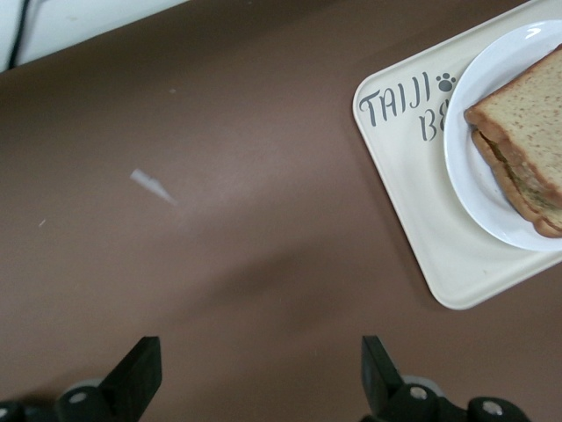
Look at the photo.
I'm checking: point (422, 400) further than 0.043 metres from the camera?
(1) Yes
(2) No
1
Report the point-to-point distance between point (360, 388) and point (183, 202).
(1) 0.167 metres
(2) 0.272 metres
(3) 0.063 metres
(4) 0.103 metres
2
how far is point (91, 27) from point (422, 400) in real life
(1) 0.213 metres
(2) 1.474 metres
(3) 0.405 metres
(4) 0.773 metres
3
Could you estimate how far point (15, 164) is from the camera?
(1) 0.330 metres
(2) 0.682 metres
1
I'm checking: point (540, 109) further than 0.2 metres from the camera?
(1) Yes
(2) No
1
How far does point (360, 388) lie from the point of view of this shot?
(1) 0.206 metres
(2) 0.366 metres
2
